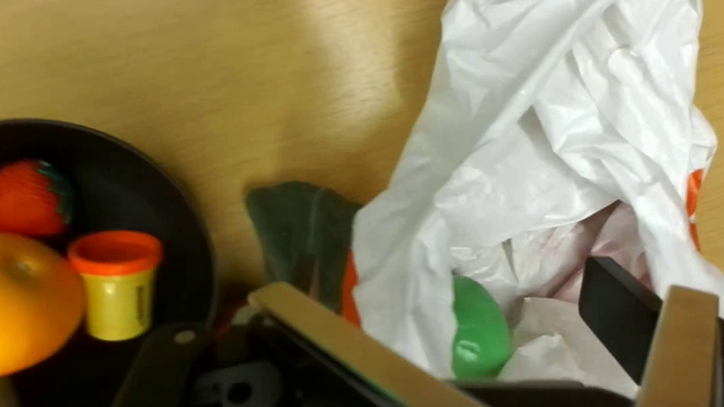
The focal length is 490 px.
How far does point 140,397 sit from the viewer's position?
85mm

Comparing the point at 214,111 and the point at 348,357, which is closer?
the point at 348,357

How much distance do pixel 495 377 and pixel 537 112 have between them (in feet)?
0.566

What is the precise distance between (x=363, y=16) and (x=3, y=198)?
0.236m

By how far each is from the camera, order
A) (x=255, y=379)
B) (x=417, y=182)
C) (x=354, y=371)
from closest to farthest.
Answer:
(x=354, y=371)
(x=255, y=379)
(x=417, y=182)

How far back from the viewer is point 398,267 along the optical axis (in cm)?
21.8

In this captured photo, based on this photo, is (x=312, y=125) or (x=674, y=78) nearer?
(x=674, y=78)

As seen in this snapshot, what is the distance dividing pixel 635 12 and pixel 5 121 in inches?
12.98

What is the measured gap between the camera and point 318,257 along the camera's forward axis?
31.3cm

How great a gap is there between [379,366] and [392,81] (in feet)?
0.878

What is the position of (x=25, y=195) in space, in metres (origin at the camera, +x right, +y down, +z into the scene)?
(-0.187, -0.004, 0.273)

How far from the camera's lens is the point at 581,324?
1.109 feet

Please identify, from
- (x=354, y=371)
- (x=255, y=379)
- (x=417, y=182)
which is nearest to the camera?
(x=354, y=371)

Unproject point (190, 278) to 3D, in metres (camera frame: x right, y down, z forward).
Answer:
(-0.108, 0.048, 0.311)

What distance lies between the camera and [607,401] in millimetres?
91

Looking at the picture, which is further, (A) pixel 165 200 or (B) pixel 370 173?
(B) pixel 370 173

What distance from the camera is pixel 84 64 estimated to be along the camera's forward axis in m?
0.298

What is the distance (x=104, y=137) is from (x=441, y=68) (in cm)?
19.1

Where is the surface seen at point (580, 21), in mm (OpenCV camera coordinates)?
(103, -86, 231)

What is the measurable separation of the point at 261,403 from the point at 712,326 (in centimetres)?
10.0

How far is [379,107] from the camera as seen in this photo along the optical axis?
0.334 metres

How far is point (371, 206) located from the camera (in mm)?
256

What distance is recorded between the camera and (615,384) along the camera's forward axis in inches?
11.96
